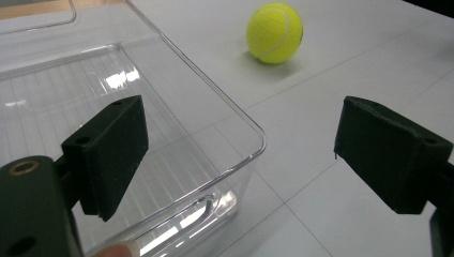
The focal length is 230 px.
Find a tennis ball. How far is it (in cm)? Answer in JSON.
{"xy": [274, 25], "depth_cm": 24.6}
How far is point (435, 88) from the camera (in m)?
0.292
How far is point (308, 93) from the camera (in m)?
0.259
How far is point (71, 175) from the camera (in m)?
0.067
